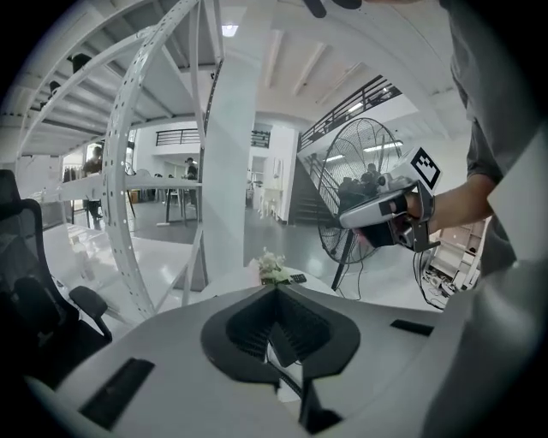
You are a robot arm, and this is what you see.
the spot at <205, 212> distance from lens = 611 mm
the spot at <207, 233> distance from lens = 637 mm
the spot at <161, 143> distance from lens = 4069 mm
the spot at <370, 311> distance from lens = 50 mm
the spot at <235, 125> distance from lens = 536 mm
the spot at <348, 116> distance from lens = 2664 mm
